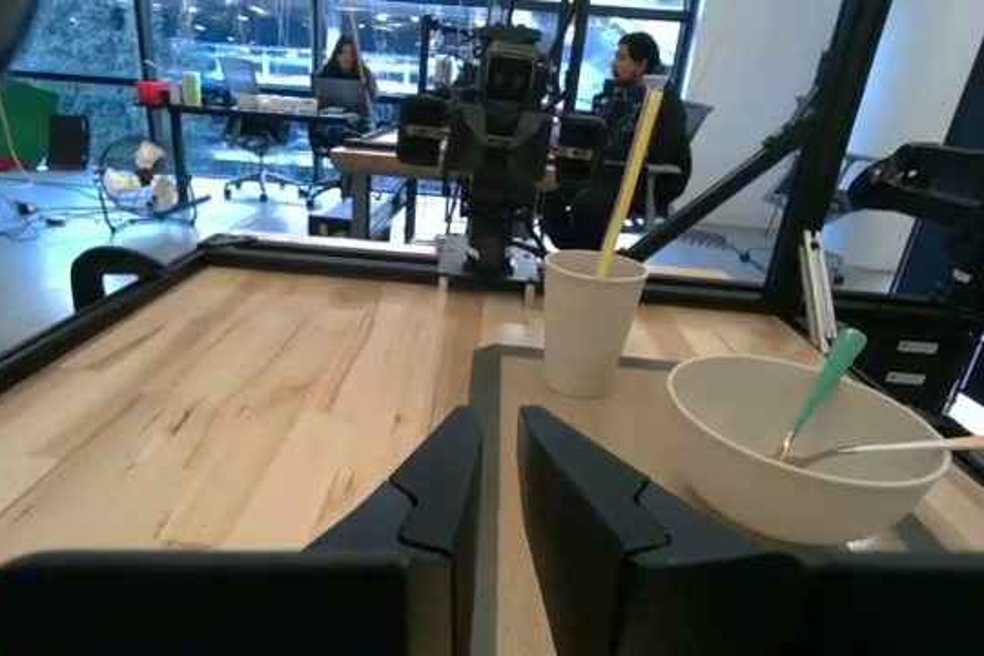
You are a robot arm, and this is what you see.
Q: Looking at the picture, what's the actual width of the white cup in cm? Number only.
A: 7.1
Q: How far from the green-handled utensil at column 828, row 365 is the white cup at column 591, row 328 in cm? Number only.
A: 16.9
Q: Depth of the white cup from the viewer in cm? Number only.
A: 48.7
